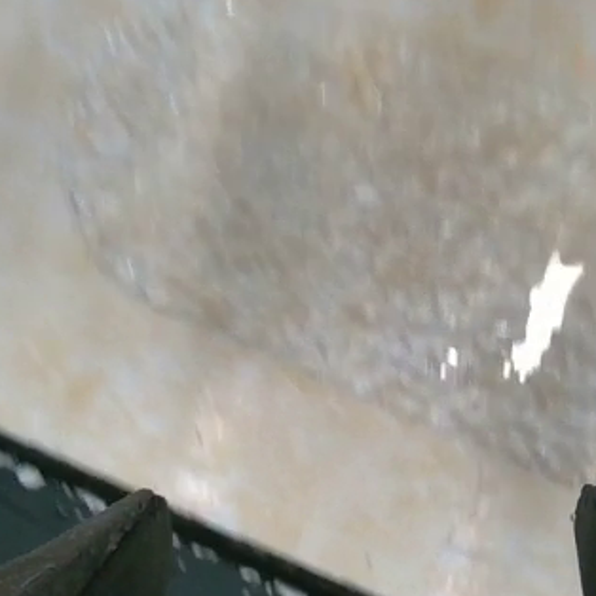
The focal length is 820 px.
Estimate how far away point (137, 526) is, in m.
0.126
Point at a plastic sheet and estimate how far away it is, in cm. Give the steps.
Position in the image: (507, 253)
Edge pixels: (379, 402), (522, 61)
Span in pixels = sqrt((522 - 379)^2 + (402 - 61)^2) = 370 px
Real span ≈ 12.4 cm
Distance from the camera = focal length * real span / span in pixels = 820 * 12.4 / 370 = 27.5 cm
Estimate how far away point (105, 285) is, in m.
0.324
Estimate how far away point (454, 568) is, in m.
0.288
